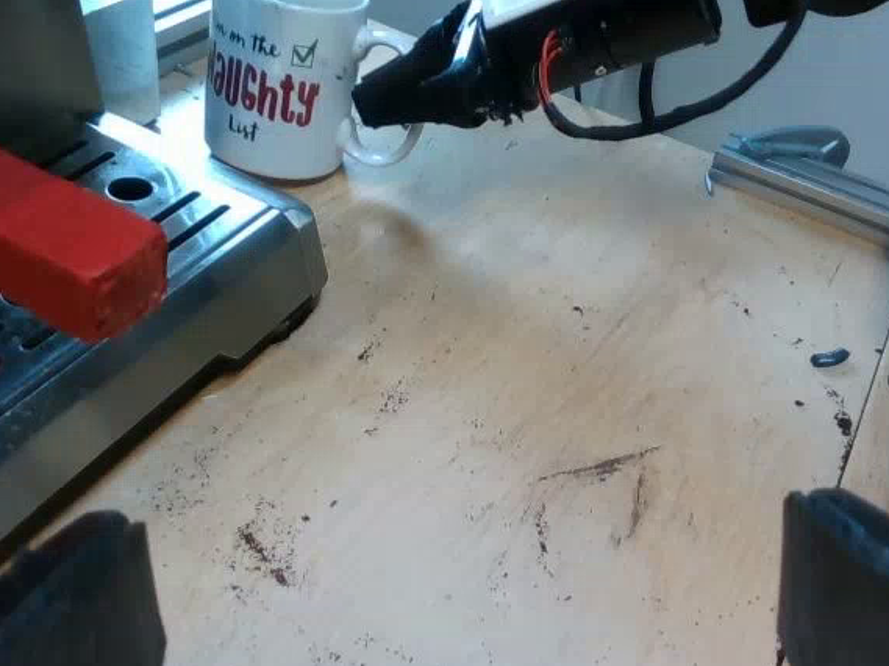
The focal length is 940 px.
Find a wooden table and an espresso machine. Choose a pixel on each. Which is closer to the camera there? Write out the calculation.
Wooden table: at (561, 385), depth ≈ 44.6 cm
Espresso machine: at (232, 261), depth ≈ 38.8 cm
Comparison: 38.8 < 44.6
Closer: espresso machine
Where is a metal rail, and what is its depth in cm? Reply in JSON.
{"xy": [828, 189], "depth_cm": 58.9}
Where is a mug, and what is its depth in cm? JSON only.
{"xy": [272, 72], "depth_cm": 48.1}
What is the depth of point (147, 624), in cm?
11.7
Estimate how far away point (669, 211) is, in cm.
57.9
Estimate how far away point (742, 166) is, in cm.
60.4
